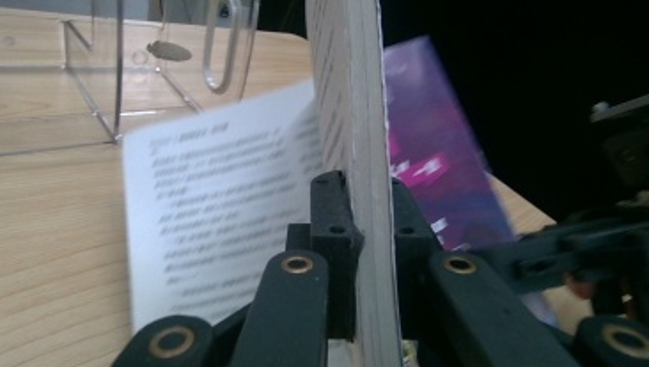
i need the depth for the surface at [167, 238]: 7.7 inches.
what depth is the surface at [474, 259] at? It's about 2.9 inches away.
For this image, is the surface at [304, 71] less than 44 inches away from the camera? Yes.
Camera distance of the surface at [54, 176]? Its depth is about 9.1 inches.
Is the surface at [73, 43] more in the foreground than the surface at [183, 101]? Yes.
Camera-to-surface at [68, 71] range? Around 12.7 inches.
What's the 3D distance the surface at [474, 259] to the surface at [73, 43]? Straight line: 13.4 inches.
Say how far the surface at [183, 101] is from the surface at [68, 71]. I get 3.8 inches.
